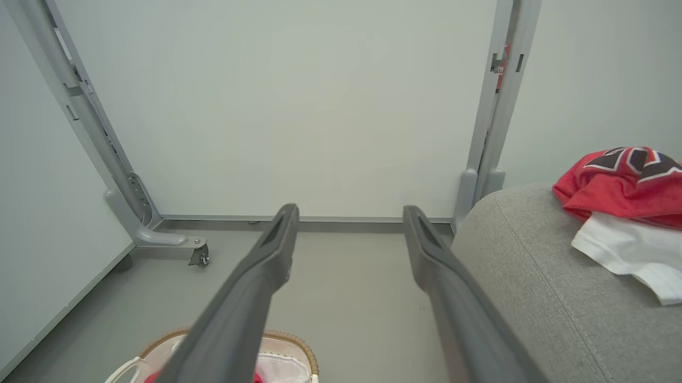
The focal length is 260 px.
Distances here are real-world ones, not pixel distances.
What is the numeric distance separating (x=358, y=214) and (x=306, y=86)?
38.2 centimetres

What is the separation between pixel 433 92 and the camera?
0.591 meters

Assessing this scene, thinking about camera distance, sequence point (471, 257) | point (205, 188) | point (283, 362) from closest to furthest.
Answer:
point (471, 257) → point (283, 362) → point (205, 188)

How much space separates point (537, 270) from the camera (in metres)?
0.284

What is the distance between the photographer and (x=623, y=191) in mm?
251

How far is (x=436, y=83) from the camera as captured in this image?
581 mm

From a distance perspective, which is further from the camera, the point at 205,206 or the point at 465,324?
the point at 205,206

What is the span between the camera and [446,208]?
2.425 feet

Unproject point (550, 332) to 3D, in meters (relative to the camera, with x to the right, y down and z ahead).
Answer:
(0.198, 0.134, 0.239)

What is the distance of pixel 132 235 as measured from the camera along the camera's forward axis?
28.91 inches

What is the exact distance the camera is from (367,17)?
529 millimetres

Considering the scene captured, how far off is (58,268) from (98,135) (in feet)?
1.125

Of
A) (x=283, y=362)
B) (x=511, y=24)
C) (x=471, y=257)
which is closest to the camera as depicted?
(x=471, y=257)

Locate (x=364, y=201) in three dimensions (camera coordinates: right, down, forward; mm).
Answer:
(69, 32, 755)

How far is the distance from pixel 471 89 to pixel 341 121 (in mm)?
303

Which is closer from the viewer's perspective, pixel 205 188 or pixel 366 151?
pixel 366 151

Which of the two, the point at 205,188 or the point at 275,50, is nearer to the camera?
the point at 275,50

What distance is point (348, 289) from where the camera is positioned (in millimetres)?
662

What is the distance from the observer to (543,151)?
2.064 ft

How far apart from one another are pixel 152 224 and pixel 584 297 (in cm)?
104.6

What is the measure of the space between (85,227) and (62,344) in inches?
11.15

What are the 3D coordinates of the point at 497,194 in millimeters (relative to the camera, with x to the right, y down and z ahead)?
(253, 8, 418)

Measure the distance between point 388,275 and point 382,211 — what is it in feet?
0.590
